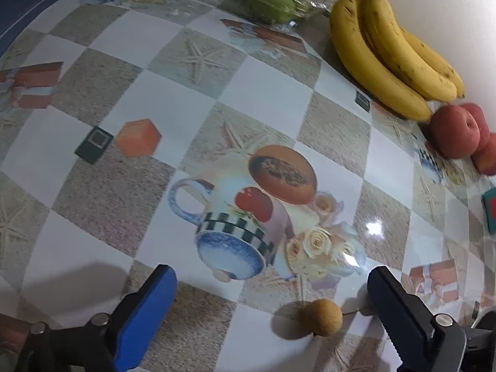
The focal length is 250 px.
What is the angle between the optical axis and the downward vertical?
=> 24 deg
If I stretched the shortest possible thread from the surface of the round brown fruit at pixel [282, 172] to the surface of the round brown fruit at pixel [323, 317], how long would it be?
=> 0.067 m
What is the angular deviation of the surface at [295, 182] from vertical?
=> 89 deg
